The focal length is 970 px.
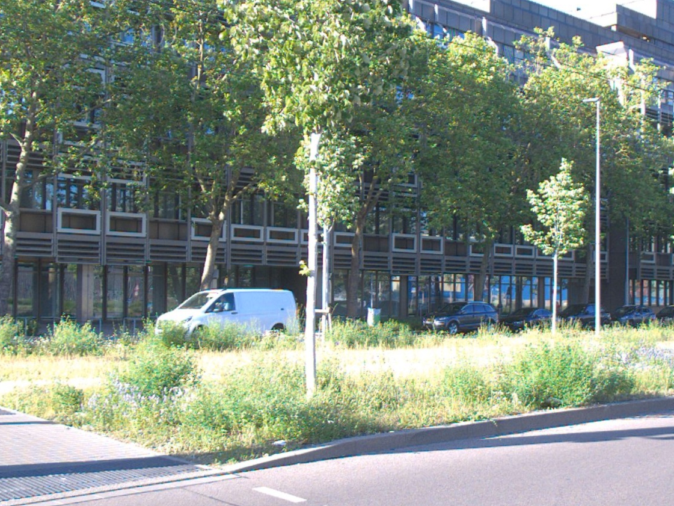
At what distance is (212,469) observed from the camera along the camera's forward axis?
764cm

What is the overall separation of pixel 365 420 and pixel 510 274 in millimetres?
60879

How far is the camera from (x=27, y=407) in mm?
10777

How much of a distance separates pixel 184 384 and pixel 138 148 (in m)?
32.2

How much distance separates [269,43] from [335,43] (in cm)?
131

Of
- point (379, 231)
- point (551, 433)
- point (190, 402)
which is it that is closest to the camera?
point (190, 402)

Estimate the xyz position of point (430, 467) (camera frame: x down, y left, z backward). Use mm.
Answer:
(1743, -794, -8246)

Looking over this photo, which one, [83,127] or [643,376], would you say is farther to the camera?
[83,127]

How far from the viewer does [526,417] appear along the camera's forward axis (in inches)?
423

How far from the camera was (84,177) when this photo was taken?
4729 cm

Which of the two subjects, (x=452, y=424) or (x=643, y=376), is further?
(x=643, y=376)

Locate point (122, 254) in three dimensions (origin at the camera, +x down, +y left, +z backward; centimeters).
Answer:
(7, 1070, -4855)

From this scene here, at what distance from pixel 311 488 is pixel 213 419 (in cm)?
220

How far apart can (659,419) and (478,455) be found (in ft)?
12.9

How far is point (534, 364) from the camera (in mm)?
12046

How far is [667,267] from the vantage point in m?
79.1

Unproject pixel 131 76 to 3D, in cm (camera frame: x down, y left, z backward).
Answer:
(-756, 923, -4397)

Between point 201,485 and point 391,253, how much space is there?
5427cm

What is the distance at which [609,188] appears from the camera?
67687mm

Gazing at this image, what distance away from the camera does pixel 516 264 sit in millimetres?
70889

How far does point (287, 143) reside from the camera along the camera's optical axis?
1559 inches

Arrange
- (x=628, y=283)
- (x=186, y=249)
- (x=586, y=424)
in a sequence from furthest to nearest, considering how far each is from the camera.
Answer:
1. (x=628, y=283)
2. (x=186, y=249)
3. (x=586, y=424)

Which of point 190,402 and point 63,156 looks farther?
point 63,156
